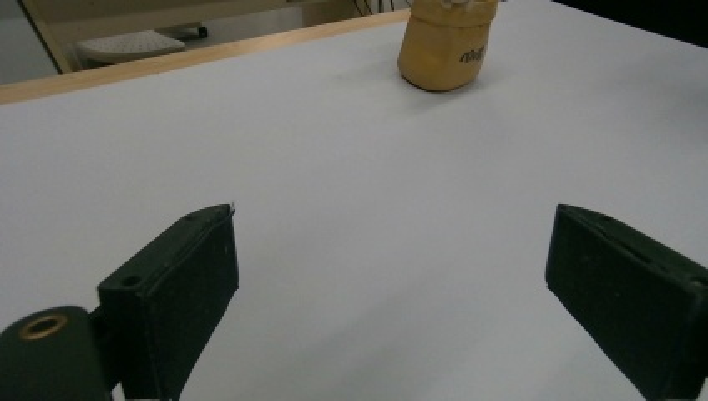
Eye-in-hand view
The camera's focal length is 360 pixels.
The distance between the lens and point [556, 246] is 9.0 cm.
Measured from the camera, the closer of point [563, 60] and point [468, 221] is point [468, 221].
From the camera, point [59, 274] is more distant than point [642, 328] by 12.1 cm.
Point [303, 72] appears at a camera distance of 36.9 cm.
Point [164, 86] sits 33.9 cm from the camera.
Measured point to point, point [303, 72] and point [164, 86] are 13.2 cm apart.
